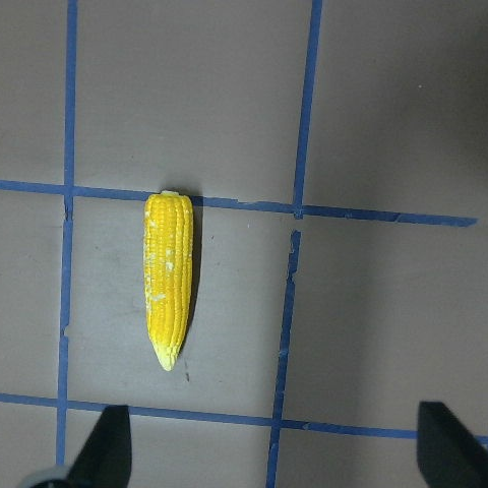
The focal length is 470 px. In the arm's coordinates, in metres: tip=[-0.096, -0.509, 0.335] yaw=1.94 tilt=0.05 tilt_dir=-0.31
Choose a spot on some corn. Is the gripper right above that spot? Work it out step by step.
Corn: at (168, 210)
Going straight down, the gripper lands at: (254, 254)
Error right in the image ≈ -0.085 m
Error up in the image ≈ 0.049 m
Image right, in the arm's axes = (cos(yaw), sin(yaw)) = (cos(1.94), sin(1.94)) = (-0.361, 0.933)
Image up, in the arm's axes = (-sin(yaw), cos(yaw)) = (-0.933, -0.361)
Move = error right · image right + error up · image up = -0.085 · (-0.361, 0.933) + 0.049 · (-0.933, -0.361) = (-0.015, -0.097) m
Goal = tip + move = (-0.096, -0.509) + (-0.015, -0.097) = (-0.111, -0.606) m
Length of the move = √((-0.015)² + (-0.097)²) = 0.098 m
Lined up (within 0.02 m)? 0.098 ≥ 0.02, so no
